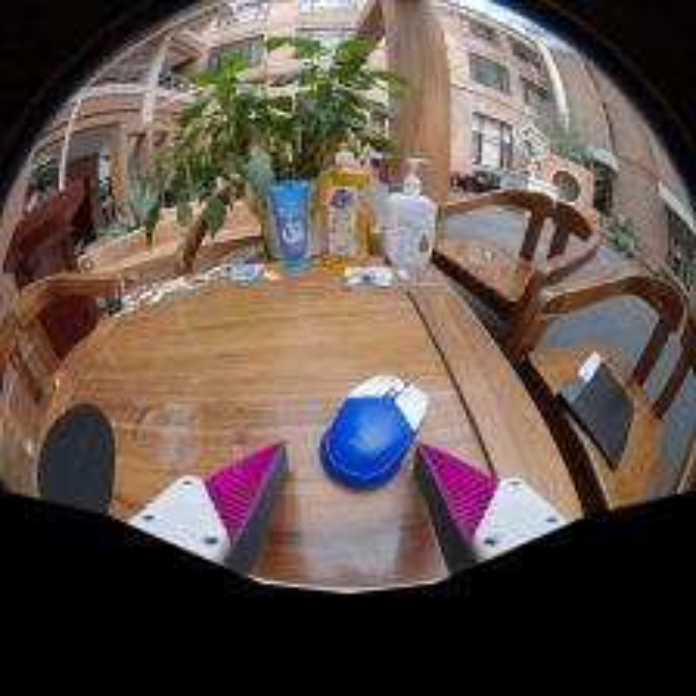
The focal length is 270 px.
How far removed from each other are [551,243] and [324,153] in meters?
1.022

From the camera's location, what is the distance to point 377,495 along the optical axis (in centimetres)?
17.6

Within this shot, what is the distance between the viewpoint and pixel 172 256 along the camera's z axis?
1303mm

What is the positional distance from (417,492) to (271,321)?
265 mm

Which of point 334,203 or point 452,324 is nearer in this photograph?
point 452,324

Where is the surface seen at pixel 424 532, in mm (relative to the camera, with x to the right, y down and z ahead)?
(53, 129, 150)

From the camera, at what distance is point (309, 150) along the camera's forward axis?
2.122 ft

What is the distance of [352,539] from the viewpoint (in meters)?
0.150

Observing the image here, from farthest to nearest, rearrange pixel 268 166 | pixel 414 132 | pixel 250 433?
pixel 414 132 → pixel 268 166 → pixel 250 433

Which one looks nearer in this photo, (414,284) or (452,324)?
(452,324)

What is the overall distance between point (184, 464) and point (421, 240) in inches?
18.22

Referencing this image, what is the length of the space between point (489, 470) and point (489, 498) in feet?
0.390

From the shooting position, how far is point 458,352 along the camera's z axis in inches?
11.43

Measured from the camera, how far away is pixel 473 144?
4907mm

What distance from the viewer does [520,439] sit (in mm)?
199

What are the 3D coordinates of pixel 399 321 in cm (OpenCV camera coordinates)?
(6.5, -3.3, 34.1)

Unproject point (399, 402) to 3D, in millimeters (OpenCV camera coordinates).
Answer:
(39, 43, 205)

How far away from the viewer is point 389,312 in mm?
357

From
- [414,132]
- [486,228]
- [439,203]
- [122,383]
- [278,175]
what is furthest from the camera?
[486,228]

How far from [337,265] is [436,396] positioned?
0.984ft

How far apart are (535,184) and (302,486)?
587.6cm

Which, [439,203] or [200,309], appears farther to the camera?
[439,203]

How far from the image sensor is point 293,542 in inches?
5.77
